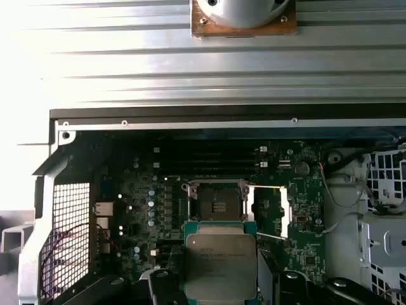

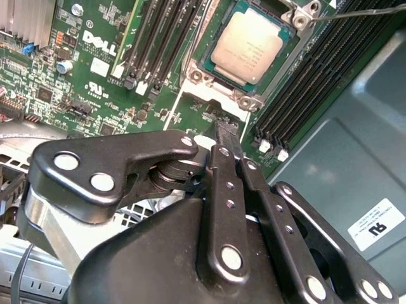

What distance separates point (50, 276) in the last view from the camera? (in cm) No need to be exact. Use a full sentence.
The camera sees point (50, 276) in the last view at a depth of 22cm.
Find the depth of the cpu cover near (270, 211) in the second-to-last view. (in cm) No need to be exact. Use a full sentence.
From the lens, the cpu cover near (270, 211) in the second-to-last view is about 34cm away.
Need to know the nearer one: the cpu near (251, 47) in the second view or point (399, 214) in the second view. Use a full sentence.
In the depth comparison of the cpu near (251, 47) in the second view and point (399, 214) in the second view, the closer one is point (399, 214) in the second view.
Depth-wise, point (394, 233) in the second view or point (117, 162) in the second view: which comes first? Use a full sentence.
Checking point (394, 233) in the second view against point (117, 162) in the second view, the one with less depth is point (117, 162) in the second view.
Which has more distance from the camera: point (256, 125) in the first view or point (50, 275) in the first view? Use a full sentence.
Of point (50, 275) in the first view and point (256, 125) in the first view, the camera is farther from point (50, 275) in the first view.
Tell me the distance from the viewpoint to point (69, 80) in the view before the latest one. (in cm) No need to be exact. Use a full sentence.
Point (69, 80) in the view before the latest one appears at a camera distance of 38cm.
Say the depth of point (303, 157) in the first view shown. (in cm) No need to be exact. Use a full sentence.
Point (303, 157) in the first view shown appears at a camera distance of 35cm.
